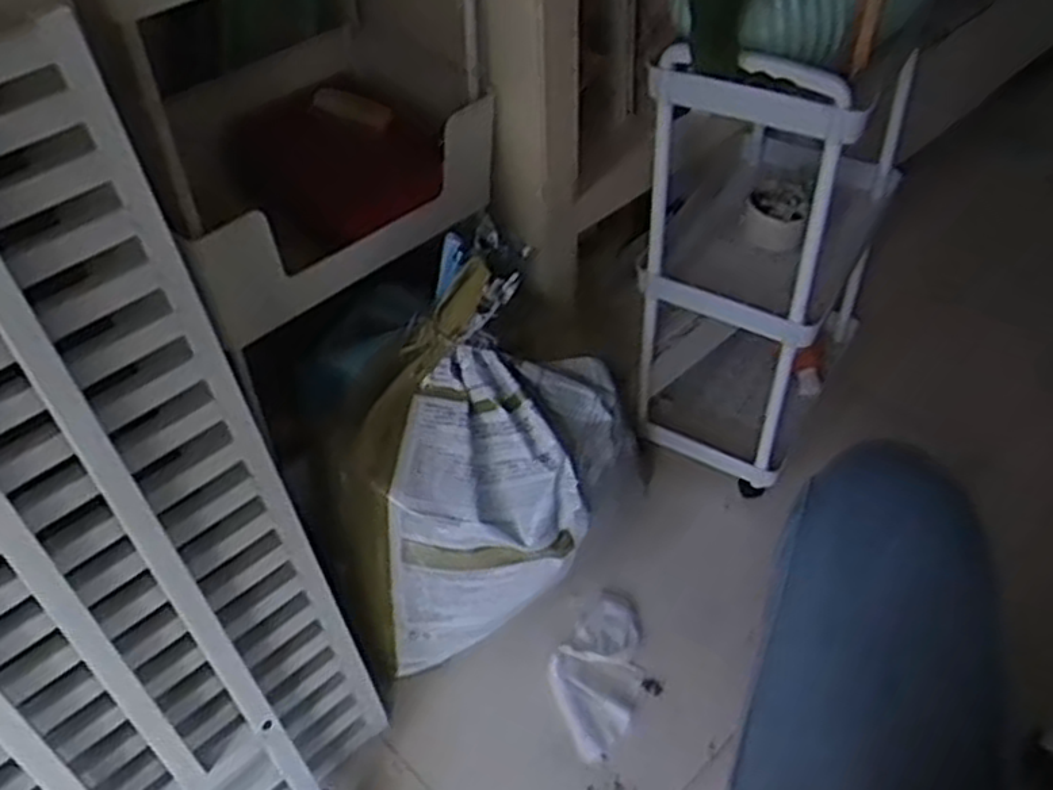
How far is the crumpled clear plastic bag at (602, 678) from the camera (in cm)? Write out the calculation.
Edge pixels: (591, 601), (607, 759)
Real size ≈ 17.6 cm
Apparent size = √((607 − 591)² + (759 − 601)²) = 159 px
Focal length ≈ 950 px
Depth = focal length × real size ÷ apparent size = 950 × 17.6 ÷ 159 = 105.2 cm
